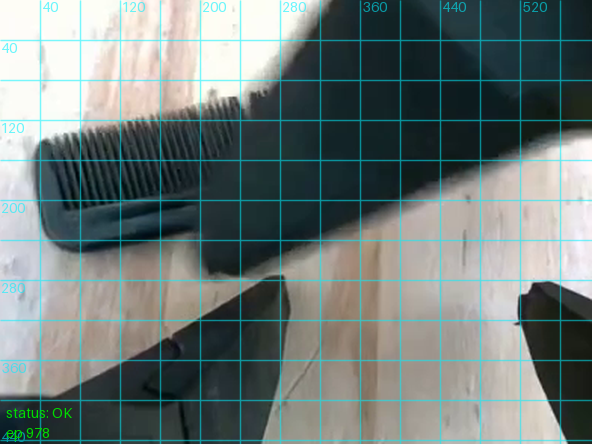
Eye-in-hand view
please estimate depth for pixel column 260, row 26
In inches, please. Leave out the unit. 4.9
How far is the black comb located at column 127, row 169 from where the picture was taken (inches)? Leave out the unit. 4.3
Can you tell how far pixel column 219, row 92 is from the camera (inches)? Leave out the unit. 4.7
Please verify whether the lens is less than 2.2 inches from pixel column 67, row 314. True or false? False
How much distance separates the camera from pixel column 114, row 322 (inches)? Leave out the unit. 4.2
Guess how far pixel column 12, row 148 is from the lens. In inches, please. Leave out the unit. 4.3
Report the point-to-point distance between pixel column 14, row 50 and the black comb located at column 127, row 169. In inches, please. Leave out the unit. 1.5
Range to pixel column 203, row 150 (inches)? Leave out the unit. 4.4
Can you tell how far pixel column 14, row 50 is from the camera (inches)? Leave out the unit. 4.5
